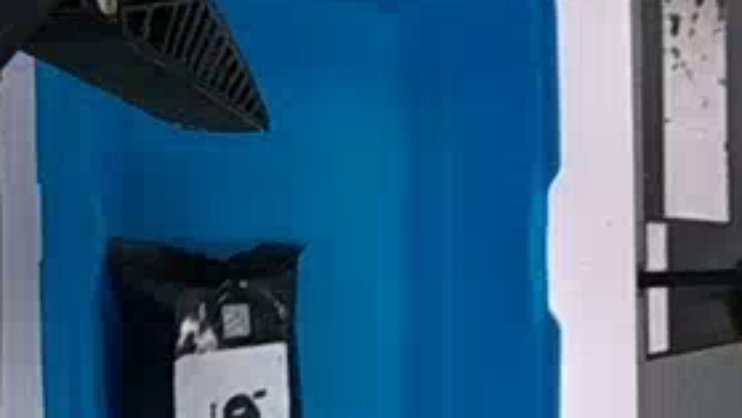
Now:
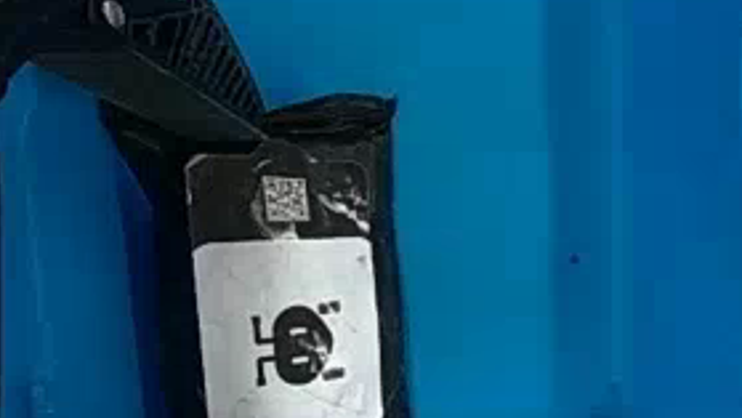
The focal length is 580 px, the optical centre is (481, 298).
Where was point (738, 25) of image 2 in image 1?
[527, 211]
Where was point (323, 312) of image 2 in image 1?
[255, 398]
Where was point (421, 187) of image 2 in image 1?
[315, 299]
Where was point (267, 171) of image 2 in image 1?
[225, 302]
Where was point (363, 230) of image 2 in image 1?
[282, 337]
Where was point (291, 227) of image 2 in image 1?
[238, 340]
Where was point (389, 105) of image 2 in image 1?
[300, 250]
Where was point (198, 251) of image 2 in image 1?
[178, 362]
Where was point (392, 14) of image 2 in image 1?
[300, 176]
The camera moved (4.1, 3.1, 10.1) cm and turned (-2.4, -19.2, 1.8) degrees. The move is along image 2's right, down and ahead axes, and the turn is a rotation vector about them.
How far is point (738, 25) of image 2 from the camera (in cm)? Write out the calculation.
In image 1: (527, 211)
Lens distortion: small
With the camera's turn undone = (527, 211) rotated by (2.4, 19.2, -1.8) degrees = (734, 172)
Parallax in y = 172 - 25 = 147 px
Pixels from centre = 172 - 298 = -126 px
Depth = (focal length * move down - pixels from centre * move ahead) / parallax = (580 * 3.1 - (-126) * 10.1) / 147 = (1798 - (-1272.6)) / 147 = 3070.6 / 147 = 20.9 cm
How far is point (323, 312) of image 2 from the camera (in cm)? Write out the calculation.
In image 1: (255, 398)
Lens distortion: small
With the camera's turn undone = (255, 398) rotated by (2.4, 19.2, -1.8) degrees = (463, 371)
Parallax in x = 463 - 323 = 140 px
Pixels from centre = 463 - 481 = -18 px
Depth = (focal length * move right - pixels from centre * move ahead) / parallax = (580 * 4.1 - (-18) * 10.1) / 140 = (2378 - (-181.8)) / 140 = 2559.8 / 140 = 18.3 cm
